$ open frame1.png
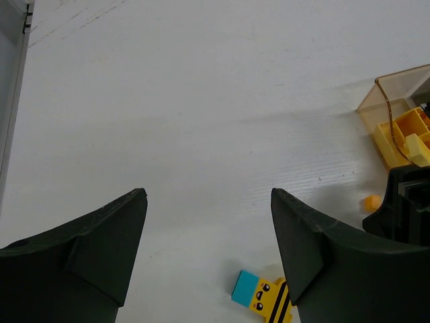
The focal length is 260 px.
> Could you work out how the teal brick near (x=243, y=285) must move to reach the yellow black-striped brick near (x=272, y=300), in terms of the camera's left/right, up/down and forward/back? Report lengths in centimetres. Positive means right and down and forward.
2.8, 1.3, -0.7
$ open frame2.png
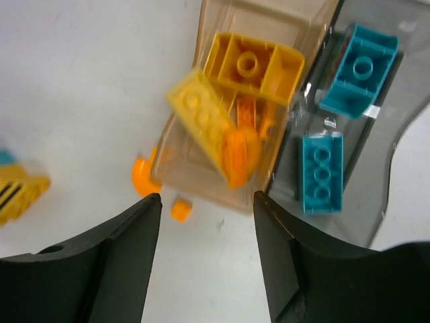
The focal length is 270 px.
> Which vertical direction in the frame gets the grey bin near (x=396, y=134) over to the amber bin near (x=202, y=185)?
down
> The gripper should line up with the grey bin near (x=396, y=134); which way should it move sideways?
right
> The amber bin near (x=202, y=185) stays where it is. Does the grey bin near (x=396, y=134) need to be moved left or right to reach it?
left
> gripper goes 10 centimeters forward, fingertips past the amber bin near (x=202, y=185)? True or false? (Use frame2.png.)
True
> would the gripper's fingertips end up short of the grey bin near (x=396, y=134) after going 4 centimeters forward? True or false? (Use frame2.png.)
True
